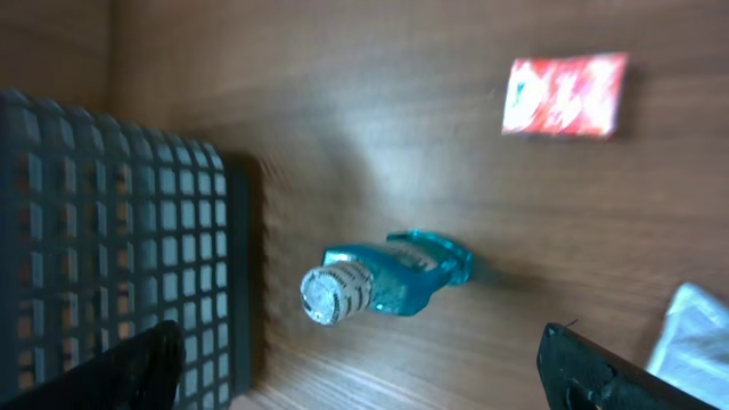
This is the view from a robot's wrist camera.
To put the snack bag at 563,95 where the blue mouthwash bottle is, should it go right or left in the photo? left
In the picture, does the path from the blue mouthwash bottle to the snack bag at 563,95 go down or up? up
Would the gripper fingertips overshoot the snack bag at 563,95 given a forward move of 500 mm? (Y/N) Y
